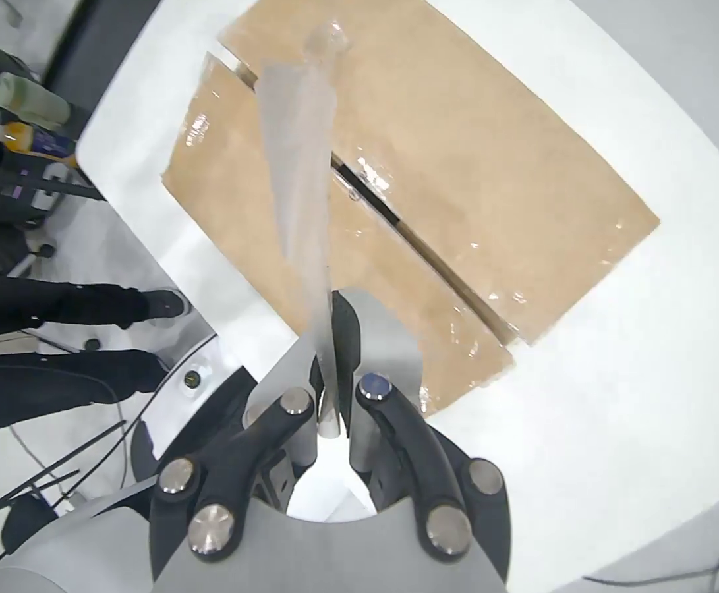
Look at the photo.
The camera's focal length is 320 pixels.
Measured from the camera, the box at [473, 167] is 21.4 centimetres away.
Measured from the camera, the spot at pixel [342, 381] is 11.2 centimetres away.
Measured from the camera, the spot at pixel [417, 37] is 21.7 centimetres away.
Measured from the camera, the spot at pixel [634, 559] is 89.8 centimetres away.
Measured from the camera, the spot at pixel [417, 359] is 9.8 centimetres away.
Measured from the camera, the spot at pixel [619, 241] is 20.4 centimetres away.
